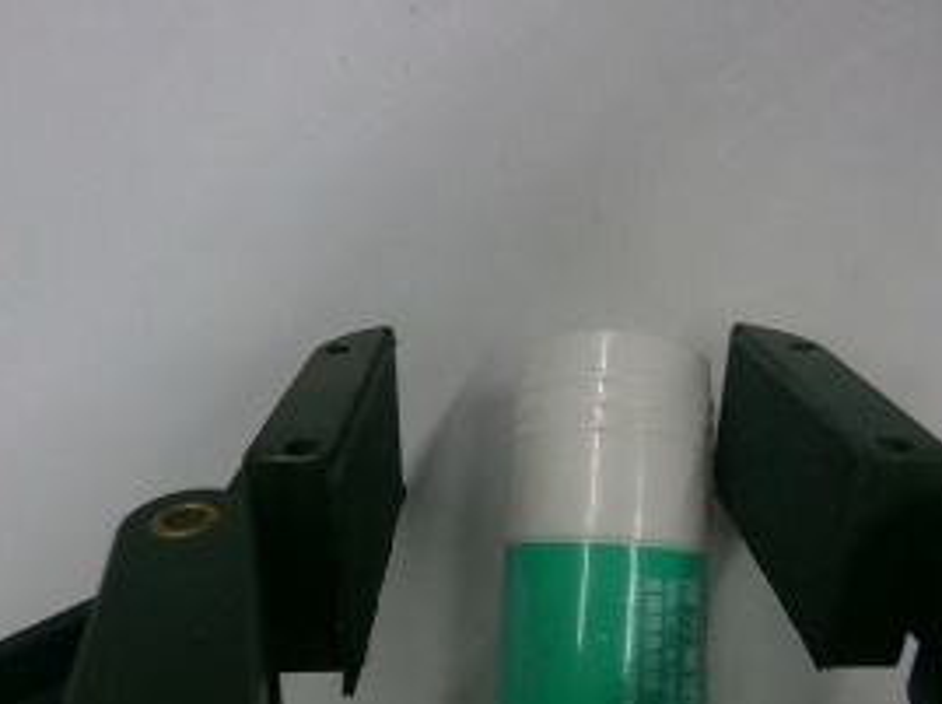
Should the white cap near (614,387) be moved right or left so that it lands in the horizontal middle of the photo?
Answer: left
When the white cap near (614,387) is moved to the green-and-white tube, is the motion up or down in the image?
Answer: down
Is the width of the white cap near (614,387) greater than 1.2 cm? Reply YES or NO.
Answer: YES.
